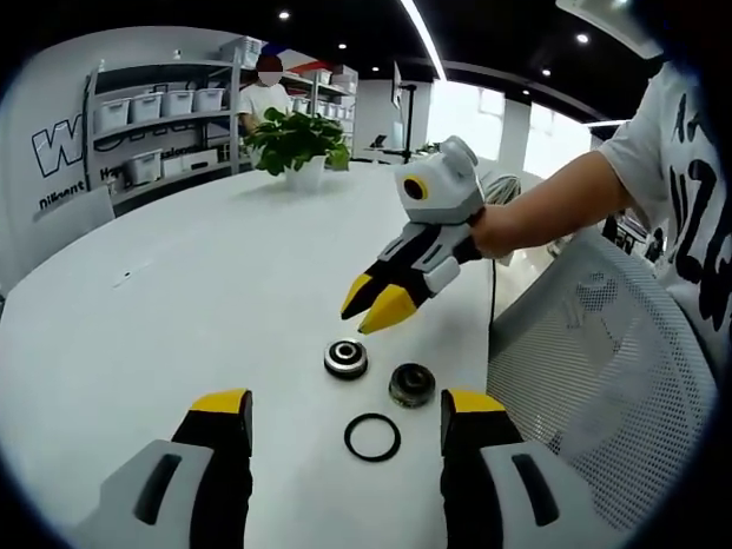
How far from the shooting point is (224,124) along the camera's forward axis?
213.6cm

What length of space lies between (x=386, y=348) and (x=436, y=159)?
199 millimetres

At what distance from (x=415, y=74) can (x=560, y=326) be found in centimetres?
587.3

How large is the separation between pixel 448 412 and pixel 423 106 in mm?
5684

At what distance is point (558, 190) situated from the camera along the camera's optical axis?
0.215 m

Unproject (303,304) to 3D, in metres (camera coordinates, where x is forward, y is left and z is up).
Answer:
(0.315, 0.081, -0.039)

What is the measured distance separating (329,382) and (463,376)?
0.140m

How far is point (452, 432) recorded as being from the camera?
0.240 feet

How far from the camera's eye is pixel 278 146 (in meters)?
0.703

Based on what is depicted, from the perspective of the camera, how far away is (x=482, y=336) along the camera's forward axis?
0.952 ft

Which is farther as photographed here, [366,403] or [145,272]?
[145,272]

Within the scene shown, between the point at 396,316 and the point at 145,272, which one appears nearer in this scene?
the point at 396,316

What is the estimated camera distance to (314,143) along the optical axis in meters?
0.712

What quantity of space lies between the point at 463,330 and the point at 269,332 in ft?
0.782

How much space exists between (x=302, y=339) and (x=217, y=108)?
247.4cm

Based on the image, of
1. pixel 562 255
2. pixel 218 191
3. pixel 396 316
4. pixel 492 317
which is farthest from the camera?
pixel 218 191

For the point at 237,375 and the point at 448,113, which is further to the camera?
the point at 448,113

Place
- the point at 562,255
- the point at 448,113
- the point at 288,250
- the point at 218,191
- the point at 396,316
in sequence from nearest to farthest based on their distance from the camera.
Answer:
the point at 396,316
the point at 562,255
the point at 288,250
the point at 218,191
the point at 448,113

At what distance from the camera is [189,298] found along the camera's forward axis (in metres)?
0.293

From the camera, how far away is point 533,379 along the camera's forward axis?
8.07 inches

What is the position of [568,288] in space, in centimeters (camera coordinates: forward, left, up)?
(21.9, -23.6, -1.4)

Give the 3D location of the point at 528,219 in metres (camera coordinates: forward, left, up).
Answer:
(0.230, -0.180, 0.061)

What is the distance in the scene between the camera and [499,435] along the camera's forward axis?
6.4 centimetres
